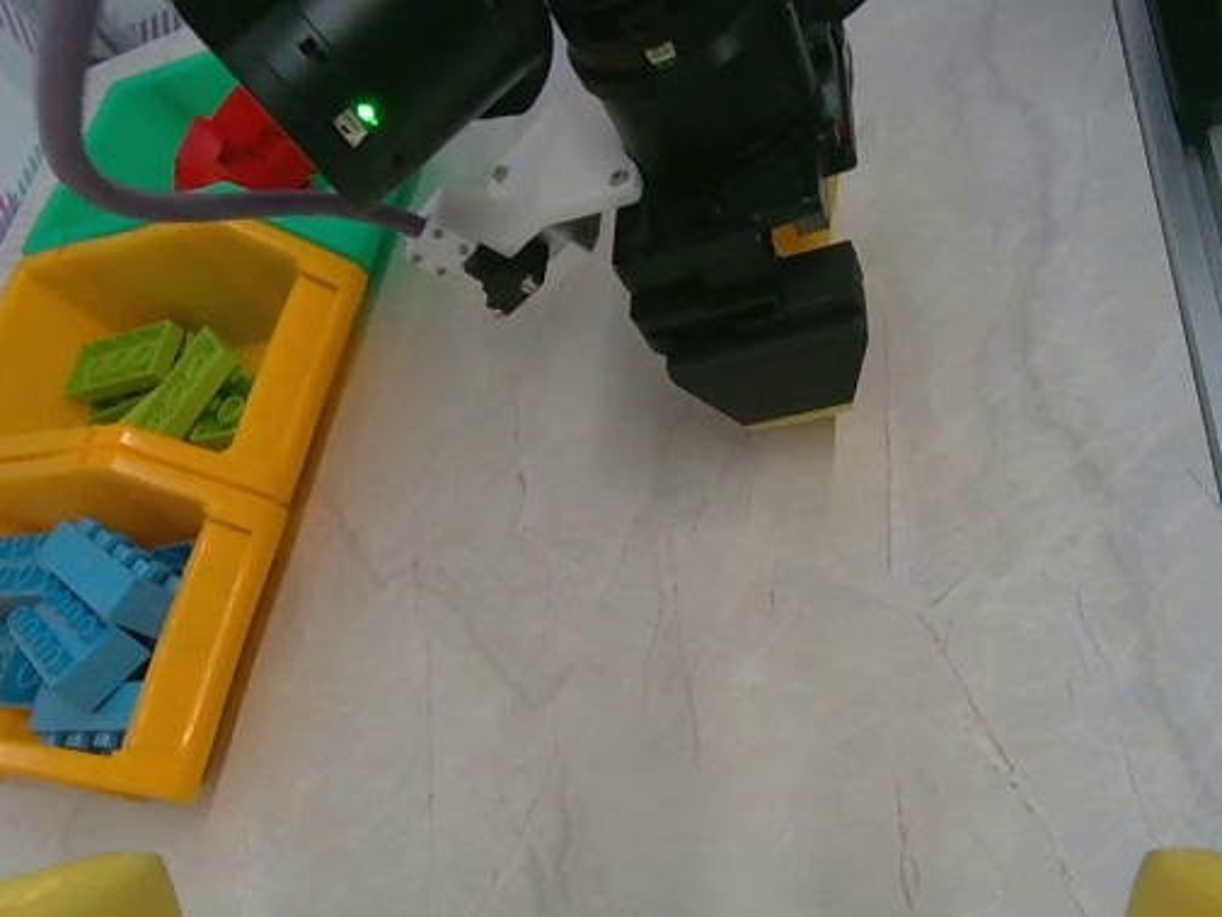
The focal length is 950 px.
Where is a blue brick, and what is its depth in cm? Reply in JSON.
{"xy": [85, 656], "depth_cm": 35.5}
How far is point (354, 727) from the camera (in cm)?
35.7
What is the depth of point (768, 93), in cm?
23.6
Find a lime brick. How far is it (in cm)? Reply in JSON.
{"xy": [117, 366], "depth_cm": 46.9}
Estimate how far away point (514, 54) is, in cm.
20.5
